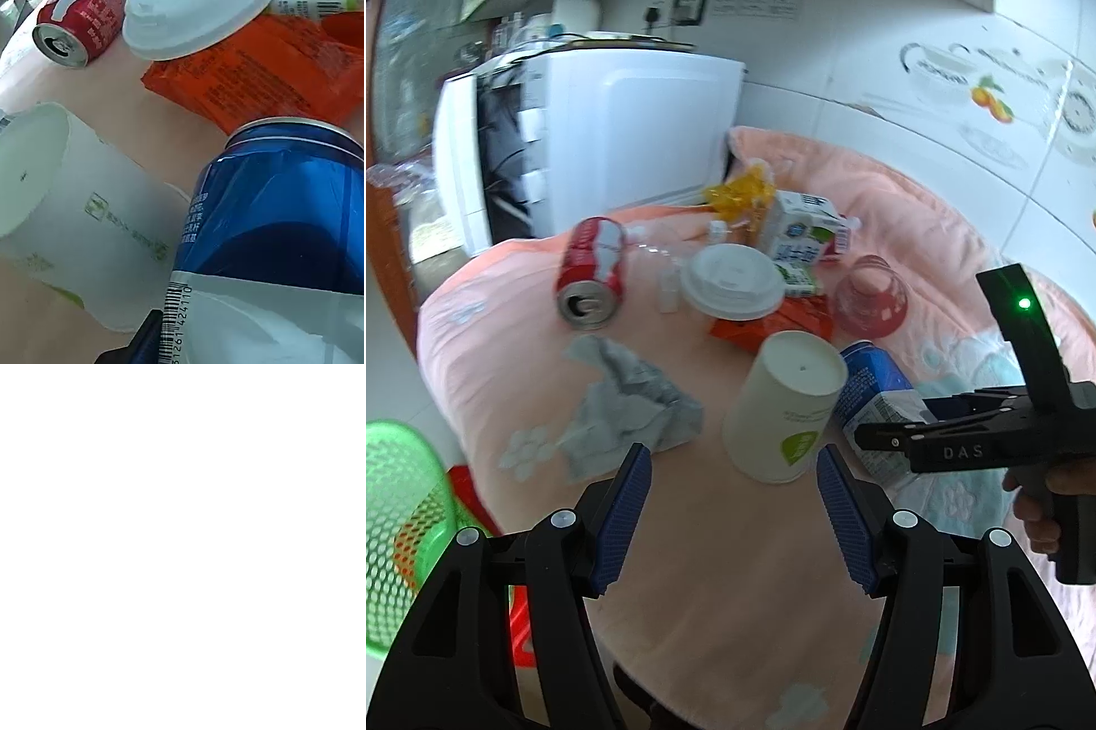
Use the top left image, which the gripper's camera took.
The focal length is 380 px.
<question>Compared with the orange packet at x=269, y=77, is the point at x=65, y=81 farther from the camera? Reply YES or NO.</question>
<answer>YES</answer>
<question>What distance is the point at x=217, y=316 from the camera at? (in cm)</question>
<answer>8.8 cm</answer>
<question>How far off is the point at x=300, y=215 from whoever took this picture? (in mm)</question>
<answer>92 mm</answer>
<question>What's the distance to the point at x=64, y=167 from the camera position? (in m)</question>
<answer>0.108 m</answer>
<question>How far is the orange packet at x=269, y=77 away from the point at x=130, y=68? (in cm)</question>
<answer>12.9 cm</answer>
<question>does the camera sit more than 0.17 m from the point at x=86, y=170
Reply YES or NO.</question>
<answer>NO</answer>
